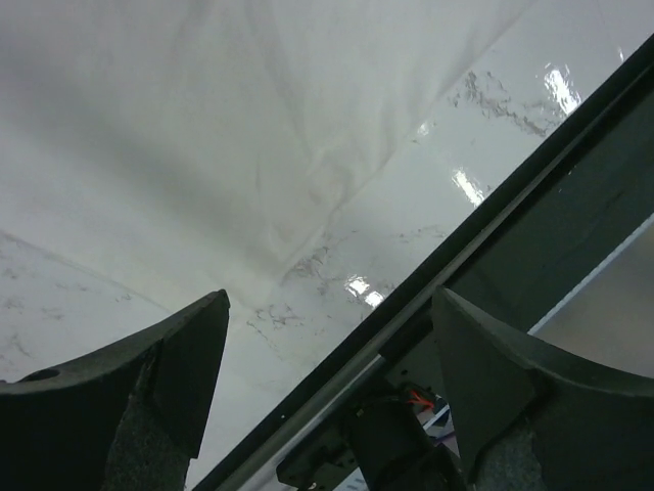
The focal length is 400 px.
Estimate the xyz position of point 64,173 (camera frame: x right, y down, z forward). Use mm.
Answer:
(-138, -38, 204)

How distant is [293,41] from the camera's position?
21.1 cm

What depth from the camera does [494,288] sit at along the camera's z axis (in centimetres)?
34.4

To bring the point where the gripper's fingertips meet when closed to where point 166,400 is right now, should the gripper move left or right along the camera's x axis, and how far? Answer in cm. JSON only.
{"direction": "left", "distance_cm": 3.7}

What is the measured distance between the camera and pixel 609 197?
0.339m

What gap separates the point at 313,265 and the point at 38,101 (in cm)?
17.5

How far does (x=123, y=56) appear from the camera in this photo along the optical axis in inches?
7.48

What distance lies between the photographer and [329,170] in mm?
251

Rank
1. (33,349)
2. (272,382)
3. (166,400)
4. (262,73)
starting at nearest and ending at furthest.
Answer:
1. (166,400)
2. (262,73)
3. (33,349)
4. (272,382)

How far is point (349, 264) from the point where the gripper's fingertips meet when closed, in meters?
0.140

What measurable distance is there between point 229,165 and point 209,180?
0.047 feet

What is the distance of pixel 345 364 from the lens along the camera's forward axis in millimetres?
341

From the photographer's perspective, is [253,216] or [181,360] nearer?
[181,360]

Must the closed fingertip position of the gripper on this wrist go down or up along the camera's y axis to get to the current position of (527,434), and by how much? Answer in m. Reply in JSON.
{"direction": "down", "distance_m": 0.017}

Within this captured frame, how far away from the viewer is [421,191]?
28.0cm

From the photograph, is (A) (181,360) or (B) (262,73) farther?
(B) (262,73)

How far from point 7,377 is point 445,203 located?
306mm

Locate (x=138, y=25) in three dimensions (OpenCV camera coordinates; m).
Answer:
(-0.092, -0.105, 0.187)

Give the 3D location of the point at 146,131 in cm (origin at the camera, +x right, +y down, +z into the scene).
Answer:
(-9.7, -6.0, 20.7)

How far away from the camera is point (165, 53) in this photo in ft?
0.640

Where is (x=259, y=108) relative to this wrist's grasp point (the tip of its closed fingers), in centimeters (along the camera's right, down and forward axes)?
(-3.9, -9.5, 7.1)

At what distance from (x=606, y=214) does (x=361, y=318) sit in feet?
0.773

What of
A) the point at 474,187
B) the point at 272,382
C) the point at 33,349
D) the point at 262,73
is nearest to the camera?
the point at 262,73

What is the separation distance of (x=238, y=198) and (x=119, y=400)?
17.7 centimetres

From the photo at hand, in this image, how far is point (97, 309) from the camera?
0.242m

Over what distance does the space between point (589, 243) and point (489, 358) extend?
0.329 meters

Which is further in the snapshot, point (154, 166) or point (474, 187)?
point (474, 187)
